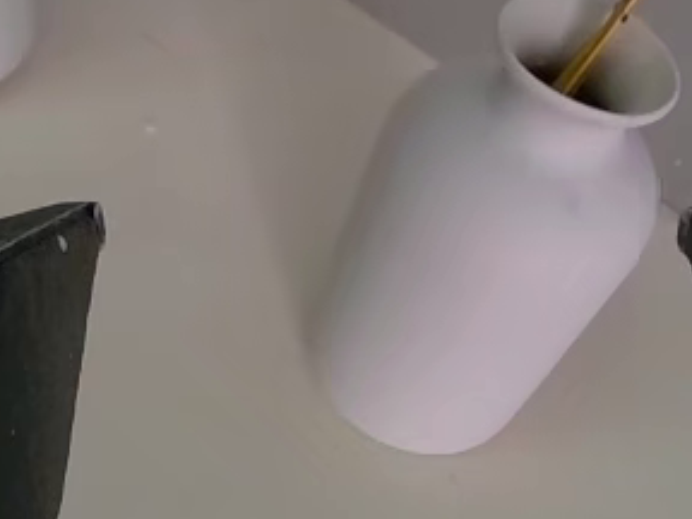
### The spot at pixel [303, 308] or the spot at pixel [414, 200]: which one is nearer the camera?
The spot at pixel [414, 200].

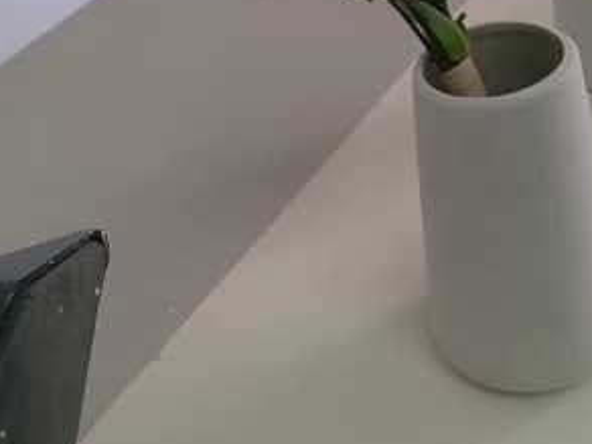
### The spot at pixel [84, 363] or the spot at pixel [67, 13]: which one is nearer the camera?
The spot at pixel [84, 363].

